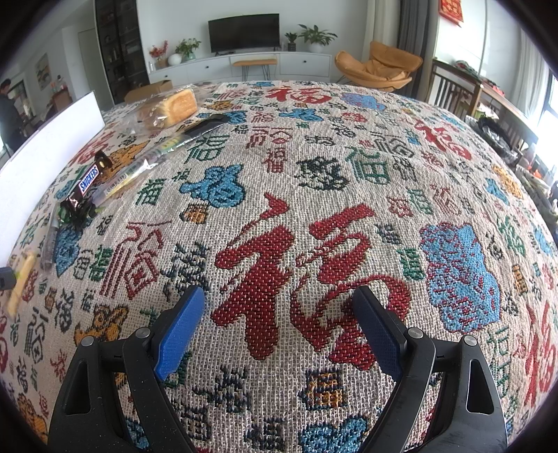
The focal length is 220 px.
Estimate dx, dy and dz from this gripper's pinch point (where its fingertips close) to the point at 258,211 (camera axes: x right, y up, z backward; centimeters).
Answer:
(-1.3, 5.0, -2.6)

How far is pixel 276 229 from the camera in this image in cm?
14.7

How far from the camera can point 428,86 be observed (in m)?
1.38

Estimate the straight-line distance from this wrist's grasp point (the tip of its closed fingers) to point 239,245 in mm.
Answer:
38

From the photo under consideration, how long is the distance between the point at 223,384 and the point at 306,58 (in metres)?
2.79

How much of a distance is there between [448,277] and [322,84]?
1.510 ft

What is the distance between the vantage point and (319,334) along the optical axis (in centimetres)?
10.3

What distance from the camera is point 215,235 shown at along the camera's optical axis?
0.14 meters

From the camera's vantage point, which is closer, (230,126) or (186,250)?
(186,250)

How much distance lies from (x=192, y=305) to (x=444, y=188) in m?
0.25

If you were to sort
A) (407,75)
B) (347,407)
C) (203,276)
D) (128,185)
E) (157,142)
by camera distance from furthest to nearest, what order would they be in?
(407,75) → (157,142) → (128,185) → (203,276) → (347,407)

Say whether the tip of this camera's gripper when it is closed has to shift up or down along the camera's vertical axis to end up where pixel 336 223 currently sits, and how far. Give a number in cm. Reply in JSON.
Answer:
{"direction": "up", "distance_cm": 4.2}

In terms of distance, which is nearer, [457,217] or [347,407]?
[347,407]

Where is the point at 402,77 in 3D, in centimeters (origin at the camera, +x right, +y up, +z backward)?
(100.2, 121.1, -115.4)

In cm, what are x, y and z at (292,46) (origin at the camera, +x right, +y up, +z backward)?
(19.9, 221.1, -188.1)

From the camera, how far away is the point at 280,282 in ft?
0.41

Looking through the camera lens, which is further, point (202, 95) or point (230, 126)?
point (202, 95)

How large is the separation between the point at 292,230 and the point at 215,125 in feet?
0.57

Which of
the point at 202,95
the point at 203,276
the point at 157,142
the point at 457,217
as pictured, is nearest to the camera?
the point at 203,276

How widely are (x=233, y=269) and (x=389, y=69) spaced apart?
84.15 inches

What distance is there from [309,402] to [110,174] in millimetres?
299

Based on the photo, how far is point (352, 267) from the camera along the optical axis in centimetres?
12.8

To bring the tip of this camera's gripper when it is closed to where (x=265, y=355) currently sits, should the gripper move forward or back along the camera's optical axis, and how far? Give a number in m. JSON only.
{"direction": "back", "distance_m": 0.032}

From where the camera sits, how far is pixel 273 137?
227 millimetres

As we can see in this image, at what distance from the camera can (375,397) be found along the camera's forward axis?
0.254 ft

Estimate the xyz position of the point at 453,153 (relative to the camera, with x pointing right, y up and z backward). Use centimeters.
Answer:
(27.0, 11.8, -22.9)

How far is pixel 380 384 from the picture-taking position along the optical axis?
0.269 ft
